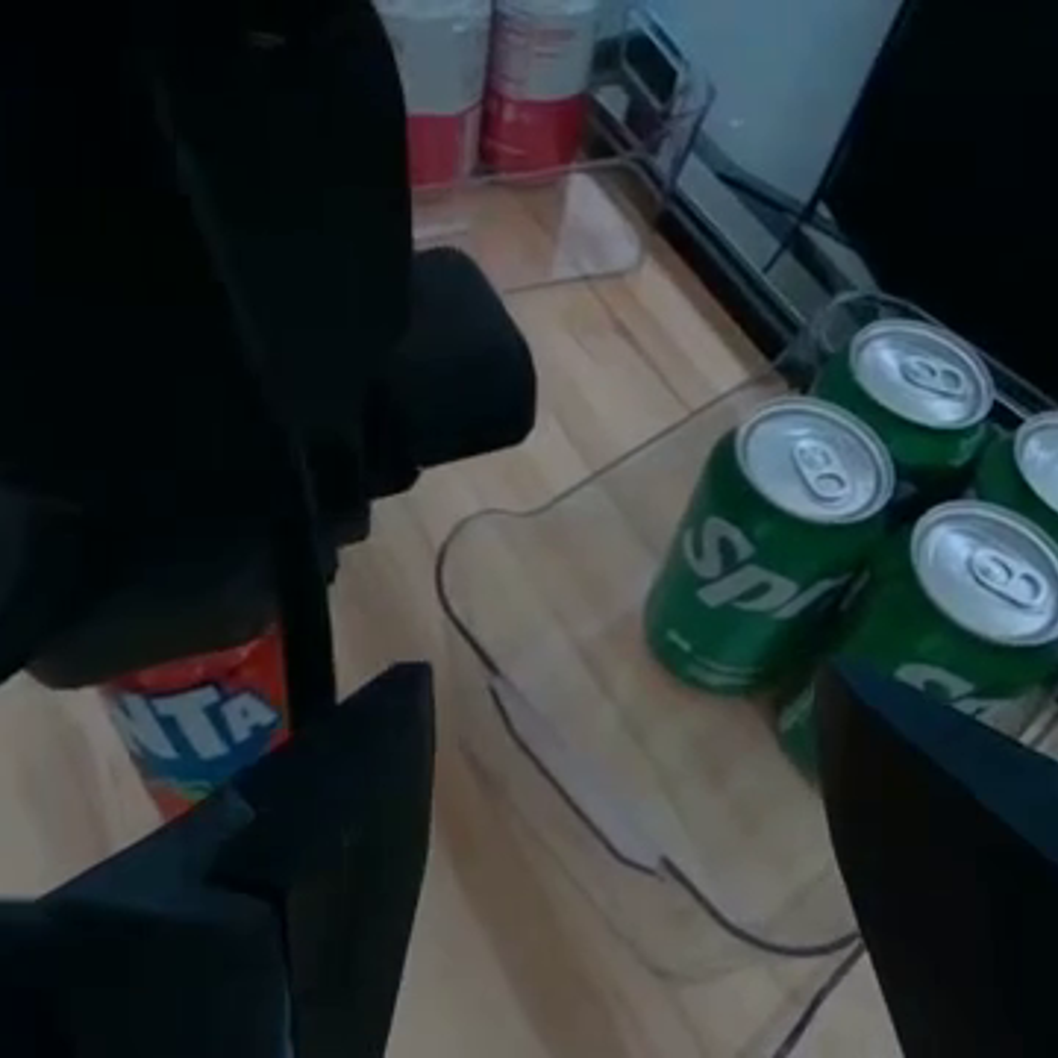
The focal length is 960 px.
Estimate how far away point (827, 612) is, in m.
0.352
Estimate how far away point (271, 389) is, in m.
0.128
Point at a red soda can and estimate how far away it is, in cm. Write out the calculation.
Position in the image: (515, 136)
Endpoints: (490, 80), (587, 90)
Apparent span = sqrt((587 - 490)^2 + (90 - 80)^2) = 98 px
Real span ≈ 5.6 cm
Depth = focal length * real span / apparent span = 960 * 5.6 / 98 = 54.9 cm
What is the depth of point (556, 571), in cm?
43.9
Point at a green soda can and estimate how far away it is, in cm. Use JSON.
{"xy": [965, 606], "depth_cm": 29.5}
